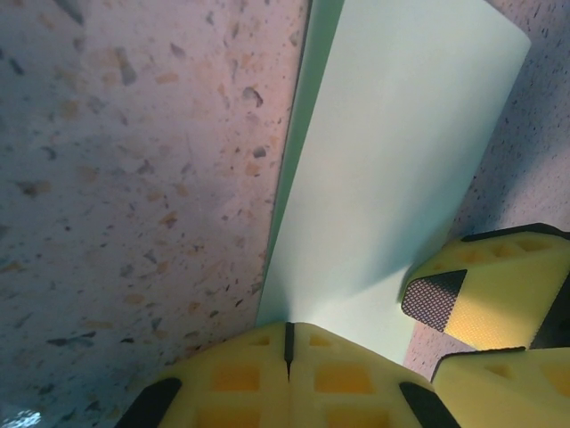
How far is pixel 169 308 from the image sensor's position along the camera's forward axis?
0.067m

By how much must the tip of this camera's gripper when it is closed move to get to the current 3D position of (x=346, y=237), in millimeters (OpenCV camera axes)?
(16, -28, 3)

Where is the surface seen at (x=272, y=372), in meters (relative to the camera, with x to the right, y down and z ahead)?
(-0.002, 0.030, 0.065)

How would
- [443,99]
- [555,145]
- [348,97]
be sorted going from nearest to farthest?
[348,97], [443,99], [555,145]

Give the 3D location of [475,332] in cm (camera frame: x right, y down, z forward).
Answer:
(7.5, 4.7, 13.6)

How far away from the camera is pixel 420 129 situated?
100 mm

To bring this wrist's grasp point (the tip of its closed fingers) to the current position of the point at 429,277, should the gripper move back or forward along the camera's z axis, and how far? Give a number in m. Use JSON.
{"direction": "forward", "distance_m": 0.037}

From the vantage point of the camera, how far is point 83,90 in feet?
0.148

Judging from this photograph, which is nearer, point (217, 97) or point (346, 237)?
point (217, 97)

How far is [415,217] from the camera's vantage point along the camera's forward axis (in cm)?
11.9

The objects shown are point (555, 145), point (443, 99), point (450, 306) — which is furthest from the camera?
point (555, 145)

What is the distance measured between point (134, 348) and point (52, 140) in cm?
4.0

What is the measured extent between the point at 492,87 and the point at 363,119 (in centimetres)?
7.1

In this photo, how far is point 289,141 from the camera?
0.070m

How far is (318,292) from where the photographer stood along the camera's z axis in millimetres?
98

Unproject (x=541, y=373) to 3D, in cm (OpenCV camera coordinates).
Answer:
(6.3, 3.9, 8.4)

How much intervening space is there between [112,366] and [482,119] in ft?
0.448

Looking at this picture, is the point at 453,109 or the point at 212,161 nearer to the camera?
the point at 212,161

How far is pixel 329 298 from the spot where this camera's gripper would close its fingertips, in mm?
18

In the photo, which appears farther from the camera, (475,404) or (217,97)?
(475,404)

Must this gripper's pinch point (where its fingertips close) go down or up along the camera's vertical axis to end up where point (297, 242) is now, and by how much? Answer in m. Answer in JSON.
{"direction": "up", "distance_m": 0.027}

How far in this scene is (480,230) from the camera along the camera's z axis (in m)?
0.171

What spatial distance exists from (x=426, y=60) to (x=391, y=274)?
7.0 cm

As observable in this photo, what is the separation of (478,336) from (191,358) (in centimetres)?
11.9

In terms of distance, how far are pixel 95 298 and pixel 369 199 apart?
0.229ft

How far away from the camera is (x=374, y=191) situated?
0.096 m

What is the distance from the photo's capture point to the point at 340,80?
73 mm
